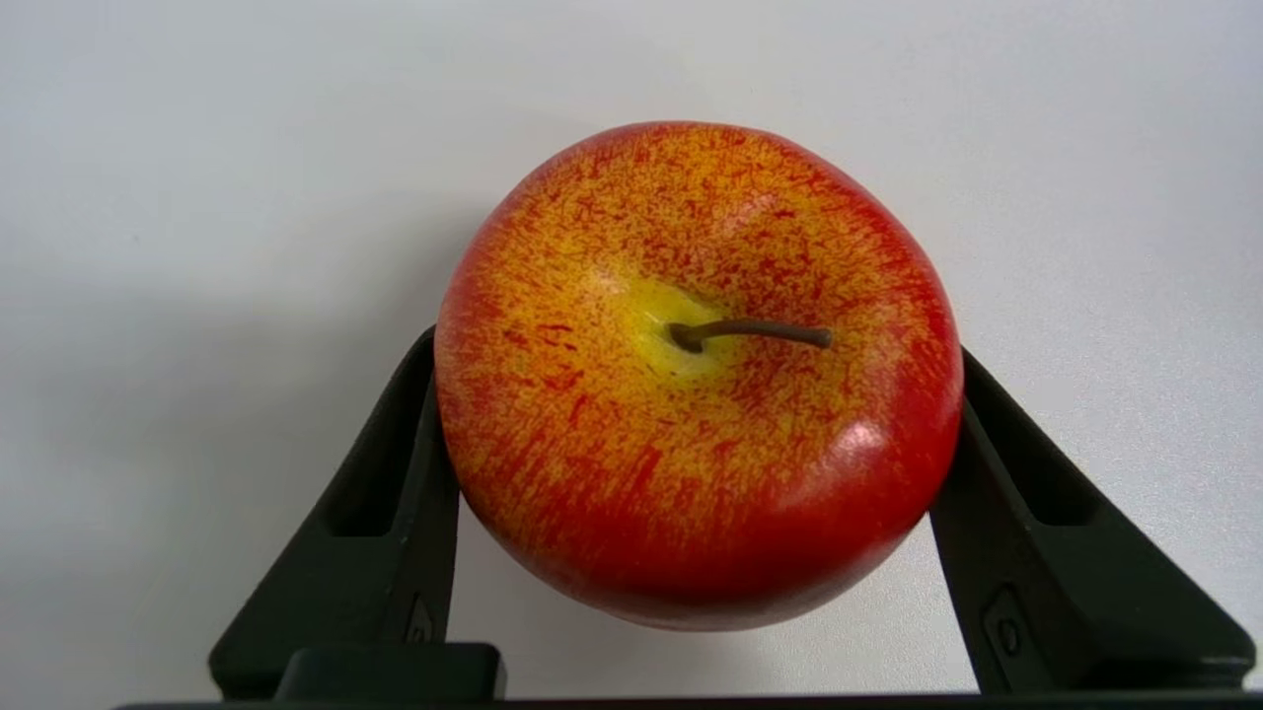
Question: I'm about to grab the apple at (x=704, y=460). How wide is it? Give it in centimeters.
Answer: 6.9 centimeters.

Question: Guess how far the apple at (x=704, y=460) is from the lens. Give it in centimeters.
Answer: 7.3 centimeters.

